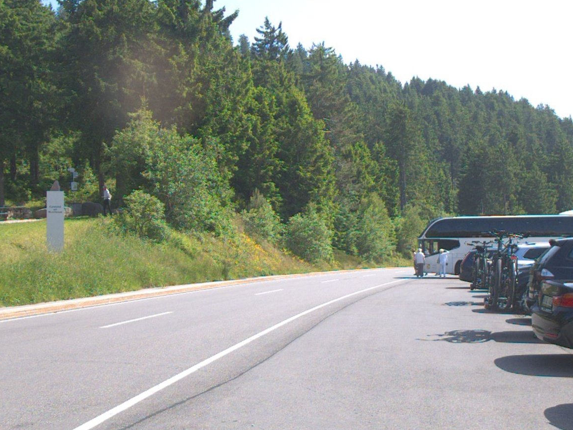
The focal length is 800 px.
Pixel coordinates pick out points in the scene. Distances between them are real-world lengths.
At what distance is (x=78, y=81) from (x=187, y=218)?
17268mm

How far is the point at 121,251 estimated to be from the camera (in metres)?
35.6

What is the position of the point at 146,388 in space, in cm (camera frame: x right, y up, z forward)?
(-150, -178, 854)

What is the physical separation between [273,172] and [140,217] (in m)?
32.5

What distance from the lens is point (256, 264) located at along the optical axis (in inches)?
2041

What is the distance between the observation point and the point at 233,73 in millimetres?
58546

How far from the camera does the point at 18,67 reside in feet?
197

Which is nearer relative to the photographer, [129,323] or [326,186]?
[129,323]

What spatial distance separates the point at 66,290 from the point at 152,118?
22788 mm

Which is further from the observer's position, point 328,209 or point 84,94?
point 328,209

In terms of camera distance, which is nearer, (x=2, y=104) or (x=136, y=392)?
(x=136, y=392)

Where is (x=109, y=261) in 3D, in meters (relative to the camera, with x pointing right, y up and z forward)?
(-7.24, -1.81, 32.46)

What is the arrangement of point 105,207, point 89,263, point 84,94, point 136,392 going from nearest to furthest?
1. point 136,392
2. point 89,263
3. point 105,207
4. point 84,94

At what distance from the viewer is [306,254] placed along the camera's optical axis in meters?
68.0

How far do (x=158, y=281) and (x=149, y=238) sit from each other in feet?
17.6

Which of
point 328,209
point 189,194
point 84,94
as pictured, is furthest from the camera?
point 328,209

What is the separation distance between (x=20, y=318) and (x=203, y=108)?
36976mm

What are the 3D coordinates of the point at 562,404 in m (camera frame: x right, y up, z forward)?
(2.62, -1.71, 7.54)

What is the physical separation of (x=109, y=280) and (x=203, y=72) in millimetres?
26764

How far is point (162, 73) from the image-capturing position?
180 ft

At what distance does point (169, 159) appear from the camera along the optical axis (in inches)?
1783

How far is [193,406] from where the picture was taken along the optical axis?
24.6ft

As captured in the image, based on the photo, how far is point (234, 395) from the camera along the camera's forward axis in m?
7.98
